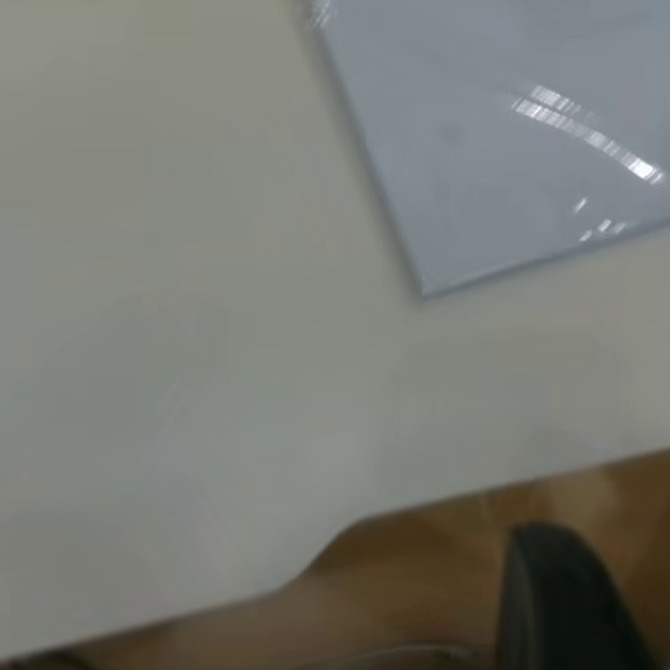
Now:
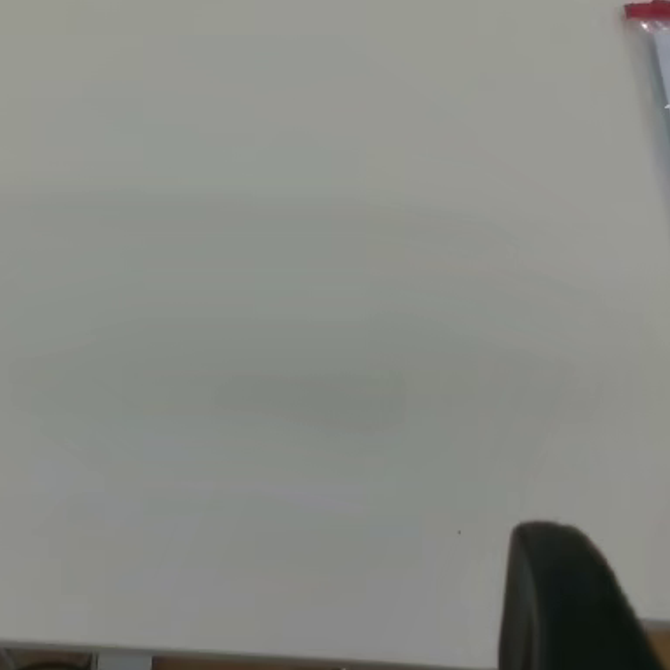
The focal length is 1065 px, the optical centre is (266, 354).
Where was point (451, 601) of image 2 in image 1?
[223, 550]
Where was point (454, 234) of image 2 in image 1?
[148, 197]
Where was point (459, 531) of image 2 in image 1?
[217, 485]
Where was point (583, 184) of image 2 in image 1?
[255, 115]
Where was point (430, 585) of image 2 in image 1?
[202, 541]
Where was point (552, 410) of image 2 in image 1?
[273, 350]
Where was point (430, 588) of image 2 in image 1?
[203, 545]
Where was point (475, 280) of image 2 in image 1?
[178, 239]
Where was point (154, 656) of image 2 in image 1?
on the gripper
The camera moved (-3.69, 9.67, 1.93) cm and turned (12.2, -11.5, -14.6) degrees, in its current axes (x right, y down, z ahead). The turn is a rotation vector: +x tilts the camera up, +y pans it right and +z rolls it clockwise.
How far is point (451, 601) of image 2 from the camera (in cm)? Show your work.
In image 1: (223, 550)
Lens distortion: small
Without the rotation = (223, 550) rotated by (-12.2, 11.5, 14.6) degrees = (358, 808)
Parallax in y = 808 - 601 = 207 px
Pixels from centre = 808 - 354 = 454 px
Depth = (focal length * move down - pixels from centre * move ahead) / parallax = (1065 * 9.67 - 454 * 1.93) / 207 = (10298.55 - 876.22) / 207 = 9422.33 / 207 = 45.5 cm
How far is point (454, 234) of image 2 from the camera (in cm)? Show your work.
In image 1: (148, 197)
Lens distortion: small
Without the rotation = (148, 197) rotated by (-12.2, 11.5, 14.6) degrees = (375, 426)
Parallax in y = 426 - 234 = 192 px
Pixels from centre = 426 - 354 = 72 px
Depth = (focal length * move down - pixels from centre * move ahead) / parallax = (1065 * 9.67 - 72 * 1.93) / 192 = (10298.55 - 138.96) / 192 = 10159.59 / 192 = 52.9 cm
